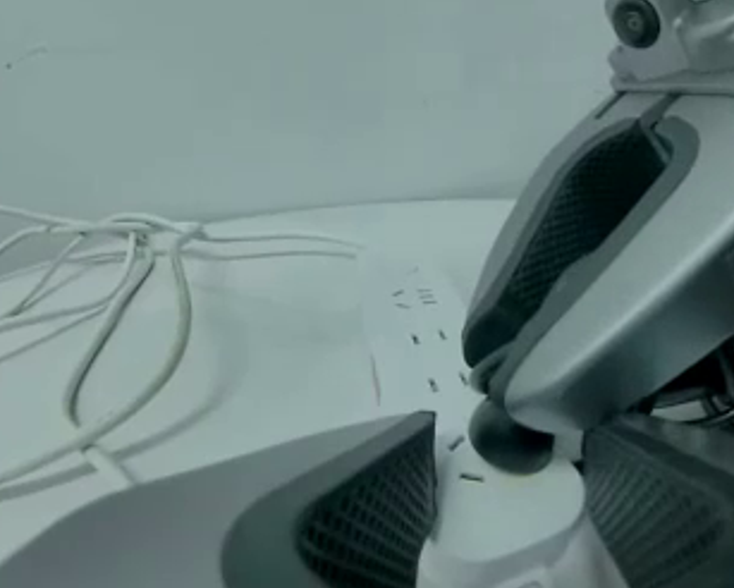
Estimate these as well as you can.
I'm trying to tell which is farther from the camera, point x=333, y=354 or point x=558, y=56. point x=558, y=56
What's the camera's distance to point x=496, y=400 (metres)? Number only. 0.105
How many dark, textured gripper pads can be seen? Three pads
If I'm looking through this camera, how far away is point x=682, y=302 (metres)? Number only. 0.067
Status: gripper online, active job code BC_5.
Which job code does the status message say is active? BC_5
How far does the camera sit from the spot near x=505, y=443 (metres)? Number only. 0.099
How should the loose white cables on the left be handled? Lift them gently and untangle them slowly, without yanking on them.
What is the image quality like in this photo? The picture is soft and slightly blurry, with a dull greenish tint.
